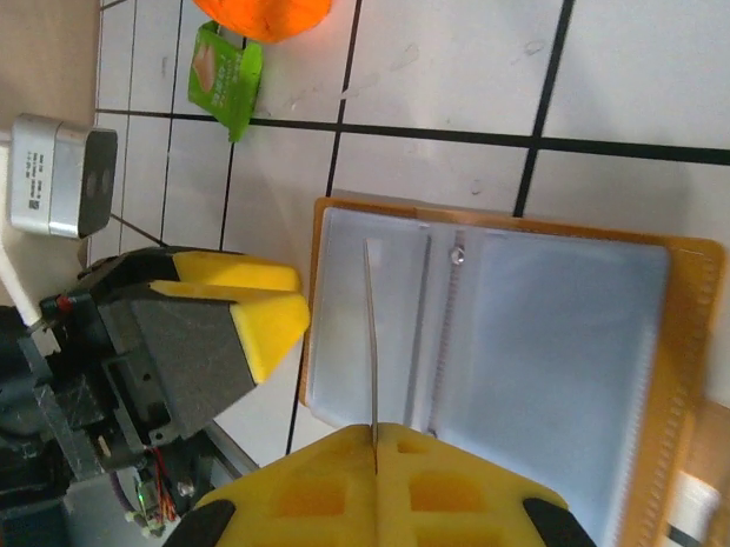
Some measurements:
The spot at pixel <60, 538> or the spot at pixel <712, 466>: which one is nearer the camera?
1: the spot at pixel <712, 466> 2: the spot at pixel <60, 538>
1
depth from camera for the spot at pixel <339, 195>
1: 371mm 2: 220mm
2
Find how much deeper the spot at pixel <398, 384> is than the spot at pixel <714, 501> in this image.
1: 132mm 2: 262mm 3: 67mm
3
Give me the range from the camera to the spot at pixel <33, 161>.
1: 38mm 2: 166mm 3: 80mm 4: 18mm
2
How far away does the spot at pixel <609, 332> sit from the point where this was shot?
1: 130mm 2: 310mm 3: 200mm
1
